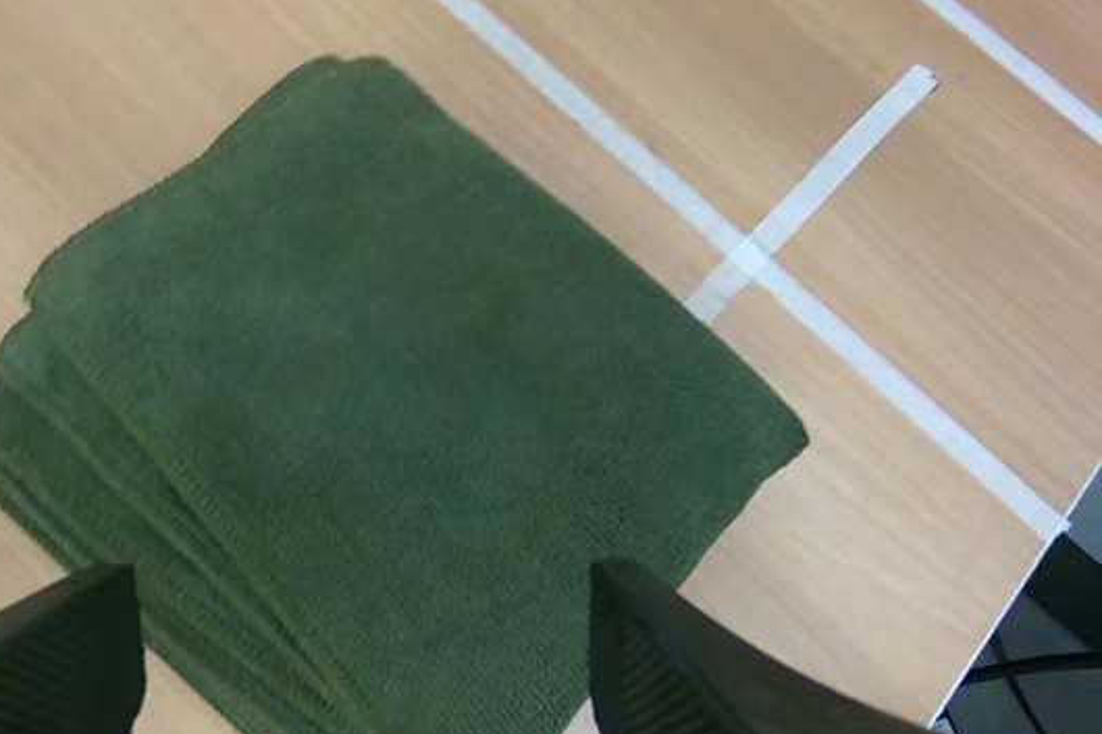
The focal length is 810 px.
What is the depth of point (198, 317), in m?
0.238
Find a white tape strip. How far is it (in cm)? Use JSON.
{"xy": [915, 86], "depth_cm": 33.3}
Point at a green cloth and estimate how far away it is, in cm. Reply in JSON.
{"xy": [342, 381], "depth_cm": 23.5}
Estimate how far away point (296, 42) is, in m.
0.300
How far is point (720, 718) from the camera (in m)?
0.072
